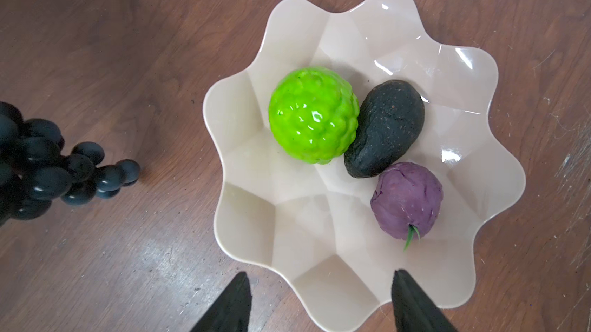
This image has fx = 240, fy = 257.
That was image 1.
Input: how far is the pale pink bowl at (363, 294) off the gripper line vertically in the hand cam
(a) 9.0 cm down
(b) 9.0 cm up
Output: a
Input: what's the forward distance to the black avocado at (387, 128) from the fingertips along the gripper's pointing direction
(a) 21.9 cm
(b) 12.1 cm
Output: b
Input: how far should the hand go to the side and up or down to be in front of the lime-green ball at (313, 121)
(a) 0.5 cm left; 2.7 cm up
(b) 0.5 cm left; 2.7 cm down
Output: a
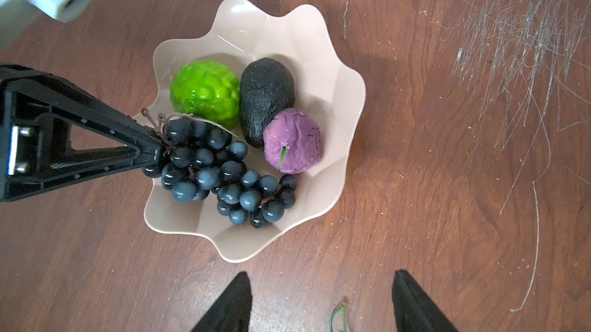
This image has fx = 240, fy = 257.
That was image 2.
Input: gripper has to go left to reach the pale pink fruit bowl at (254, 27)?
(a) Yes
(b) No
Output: a
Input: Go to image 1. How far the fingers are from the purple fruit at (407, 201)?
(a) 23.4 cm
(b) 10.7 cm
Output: b
